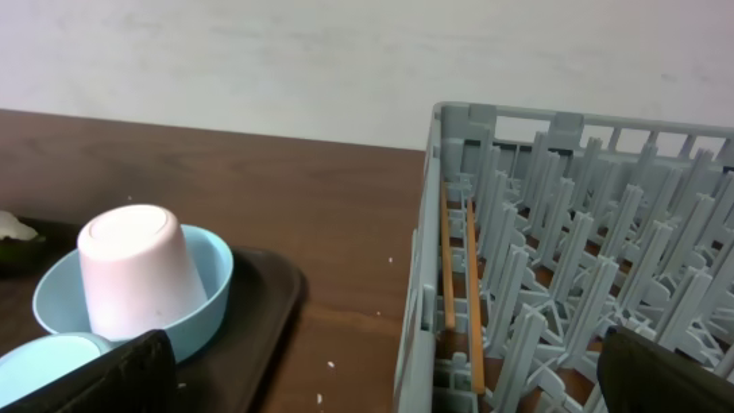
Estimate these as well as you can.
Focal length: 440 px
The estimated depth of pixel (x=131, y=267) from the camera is 25 cm.
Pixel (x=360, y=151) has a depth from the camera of 60 cm.
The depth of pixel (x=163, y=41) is 60 cm.
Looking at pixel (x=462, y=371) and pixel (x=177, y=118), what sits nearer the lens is pixel (x=462, y=371).
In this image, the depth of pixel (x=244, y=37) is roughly 58 cm.
